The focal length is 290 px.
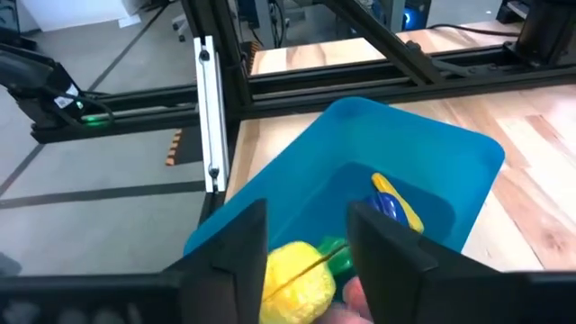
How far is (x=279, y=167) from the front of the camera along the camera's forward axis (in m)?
0.213

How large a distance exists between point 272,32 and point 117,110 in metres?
1.048

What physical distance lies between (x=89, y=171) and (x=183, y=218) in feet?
2.360

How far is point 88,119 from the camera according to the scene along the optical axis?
382 mm

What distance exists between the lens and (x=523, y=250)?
0.203 m

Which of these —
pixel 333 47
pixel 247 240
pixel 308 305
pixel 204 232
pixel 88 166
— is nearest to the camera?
pixel 247 240

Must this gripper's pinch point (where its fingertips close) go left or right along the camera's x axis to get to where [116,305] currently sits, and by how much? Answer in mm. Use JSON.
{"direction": "left", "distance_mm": 32}

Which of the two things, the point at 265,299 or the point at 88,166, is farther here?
the point at 88,166

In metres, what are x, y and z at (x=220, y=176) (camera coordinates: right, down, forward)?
(-0.063, 0.016, 0.284)

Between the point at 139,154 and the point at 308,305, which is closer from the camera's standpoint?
the point at 308,305

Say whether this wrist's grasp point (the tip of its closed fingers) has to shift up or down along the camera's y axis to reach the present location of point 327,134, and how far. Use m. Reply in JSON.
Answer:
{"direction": "up", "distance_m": 0.040}

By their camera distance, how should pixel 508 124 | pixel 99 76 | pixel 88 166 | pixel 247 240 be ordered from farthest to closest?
pixel 99 76 → pixel 88 166 → pixel 508 124 → pixel 247 240

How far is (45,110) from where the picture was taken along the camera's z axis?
1.164 ft

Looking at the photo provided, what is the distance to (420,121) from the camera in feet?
0.712

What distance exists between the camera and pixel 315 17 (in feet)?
7.830

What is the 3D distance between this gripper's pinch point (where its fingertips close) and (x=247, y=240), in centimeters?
4.2

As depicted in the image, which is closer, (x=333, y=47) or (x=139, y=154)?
(x=333, y=47)

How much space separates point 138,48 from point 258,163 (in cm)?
300.5

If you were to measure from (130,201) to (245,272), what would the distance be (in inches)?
60.67

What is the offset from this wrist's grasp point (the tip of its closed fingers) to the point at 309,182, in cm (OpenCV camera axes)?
(0.9, 0.0, 14.2)

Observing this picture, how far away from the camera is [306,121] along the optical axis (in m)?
0.340

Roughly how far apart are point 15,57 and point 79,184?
4.844ft

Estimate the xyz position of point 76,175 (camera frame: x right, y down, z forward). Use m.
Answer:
(-1.151, 0.082, 1.589)

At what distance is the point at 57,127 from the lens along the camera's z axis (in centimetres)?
37.5

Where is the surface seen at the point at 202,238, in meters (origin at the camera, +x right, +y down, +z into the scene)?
(-0.050, 0.047, 0.175)

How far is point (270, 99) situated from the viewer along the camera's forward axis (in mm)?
356

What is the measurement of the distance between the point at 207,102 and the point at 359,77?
190mm
